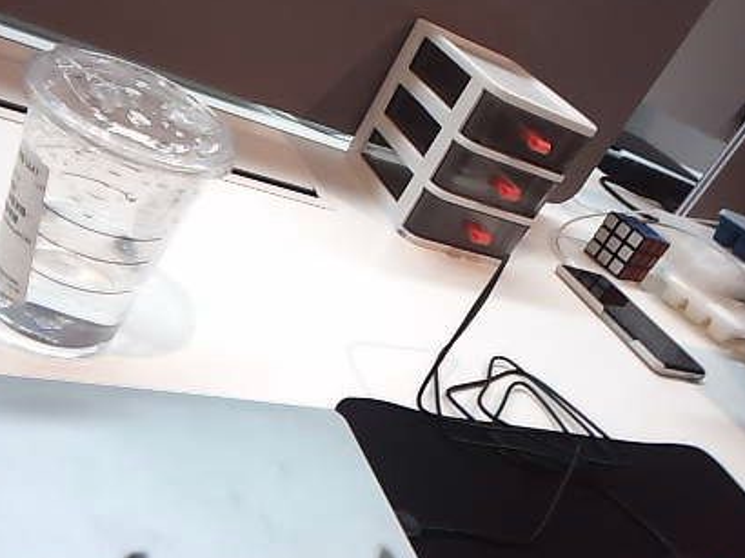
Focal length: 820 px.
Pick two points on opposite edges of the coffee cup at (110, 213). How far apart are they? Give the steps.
Physical size ≈ 13.6 cm
Edge pixels: (83, 352), (139, 67)
Size in pixels = sqrt((139 - 83)^2 + (352 - 67)^2) = 290 px
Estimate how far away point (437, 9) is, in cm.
79.4
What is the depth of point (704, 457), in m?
0.640
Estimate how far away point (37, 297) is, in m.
0.362
